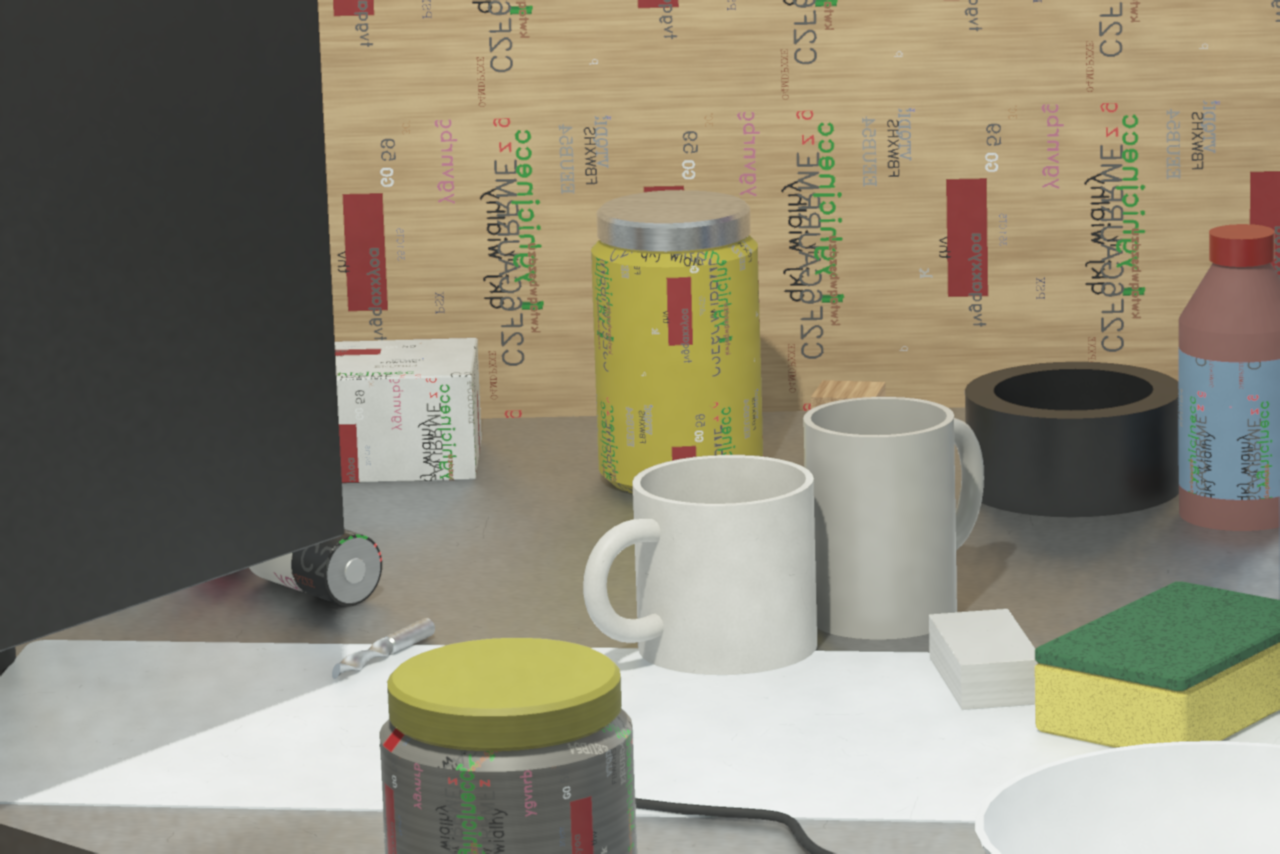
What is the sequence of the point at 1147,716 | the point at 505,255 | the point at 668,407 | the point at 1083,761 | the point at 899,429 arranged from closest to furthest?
the point at 1083,761
the point at 1147,716
the point at 899,429
the point at 668,407
the point at 505,255

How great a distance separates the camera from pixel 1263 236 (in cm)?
227.2

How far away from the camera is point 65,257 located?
190.9 centimetres

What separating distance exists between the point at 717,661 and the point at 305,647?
18.8 centimetres

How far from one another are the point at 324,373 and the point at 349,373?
381 millimetres

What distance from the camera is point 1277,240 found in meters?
2.524

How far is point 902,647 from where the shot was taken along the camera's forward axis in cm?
214.1

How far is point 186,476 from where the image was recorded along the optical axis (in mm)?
1977

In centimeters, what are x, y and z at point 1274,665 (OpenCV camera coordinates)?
(26.0, 9.8, 203.0)

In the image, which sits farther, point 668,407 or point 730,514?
point 668,407

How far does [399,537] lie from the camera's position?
7.623 ft

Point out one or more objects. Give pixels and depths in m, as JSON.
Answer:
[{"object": "bottle", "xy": [1231, 386], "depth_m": 2.273}, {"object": "mug", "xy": [715, 566], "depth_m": 2.096}]

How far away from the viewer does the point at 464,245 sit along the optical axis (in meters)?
2.537

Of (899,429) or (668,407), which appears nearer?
(899,429)

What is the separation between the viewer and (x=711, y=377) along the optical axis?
2354 millimetres

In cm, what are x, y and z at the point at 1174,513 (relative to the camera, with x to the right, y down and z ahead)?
(25.0, 4.1, 232.1)

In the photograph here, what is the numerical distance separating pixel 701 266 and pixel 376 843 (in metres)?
0.493

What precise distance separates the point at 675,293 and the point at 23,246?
514 mm
